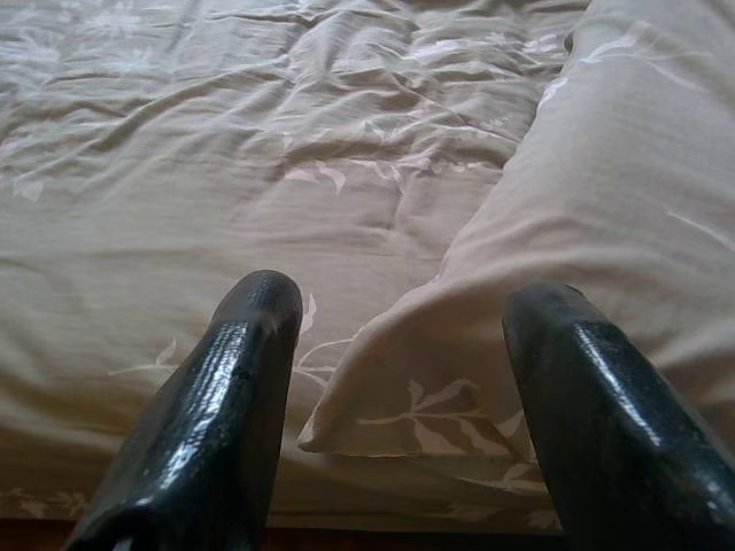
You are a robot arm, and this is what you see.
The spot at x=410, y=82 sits 52.4 centimeters from the camera.
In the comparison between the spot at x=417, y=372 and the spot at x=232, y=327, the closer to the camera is the spot at x=232, y=327.
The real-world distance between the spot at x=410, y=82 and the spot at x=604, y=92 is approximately 23.2 centimeters.
